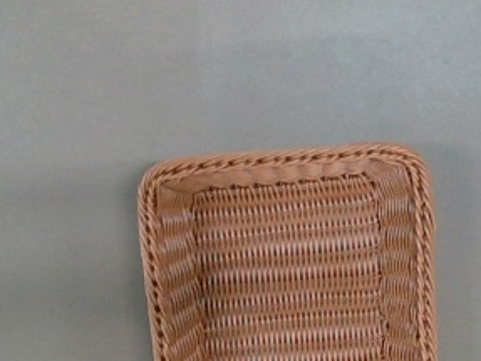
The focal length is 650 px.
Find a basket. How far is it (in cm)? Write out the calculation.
Location: (289, 259)
Endpoints: (155, 348), (432, 328)
Span in the image = sqrt((432 - 155)^2 + (348 - 328)^2) = 278 px
True span ≈ 23.9 cm
Distance = focal length * true span / span in the image = 650 * 23.9 / 278 = 55.9 cm
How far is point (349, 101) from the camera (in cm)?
58.9
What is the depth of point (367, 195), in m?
0.596
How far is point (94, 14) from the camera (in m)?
0.573
